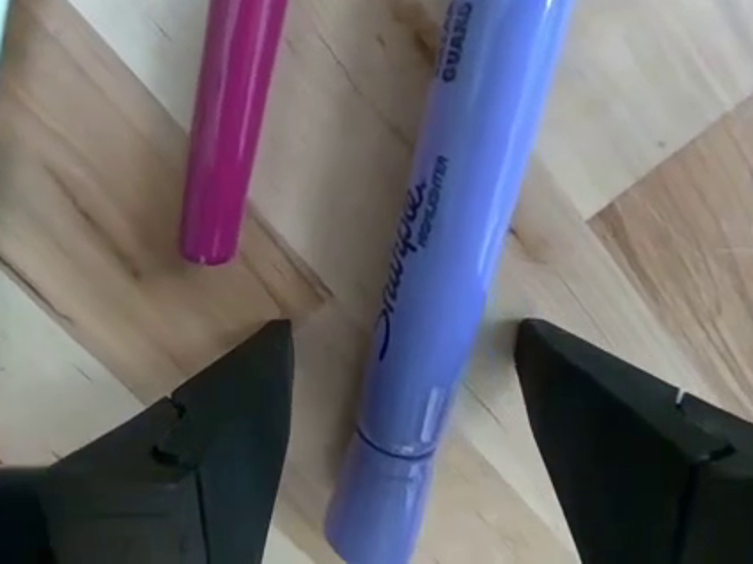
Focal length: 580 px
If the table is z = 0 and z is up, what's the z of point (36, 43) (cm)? It's 0.0 centimeters up.
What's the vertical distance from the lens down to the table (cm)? It's 9.3 centimeters up.
